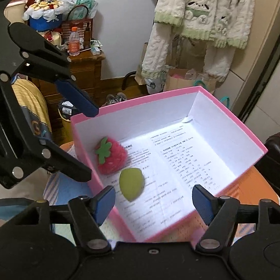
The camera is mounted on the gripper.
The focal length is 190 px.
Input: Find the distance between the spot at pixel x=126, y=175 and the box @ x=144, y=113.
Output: 12.4 cm
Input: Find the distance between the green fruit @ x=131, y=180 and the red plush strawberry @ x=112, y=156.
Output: 5.3 cm
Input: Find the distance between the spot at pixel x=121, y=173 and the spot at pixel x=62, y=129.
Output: 97.3 cm
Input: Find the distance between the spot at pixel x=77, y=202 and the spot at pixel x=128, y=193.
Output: 22.3 cm
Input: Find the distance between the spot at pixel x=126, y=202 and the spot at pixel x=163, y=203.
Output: 6.3 cm
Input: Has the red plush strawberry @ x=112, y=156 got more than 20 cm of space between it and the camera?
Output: yes
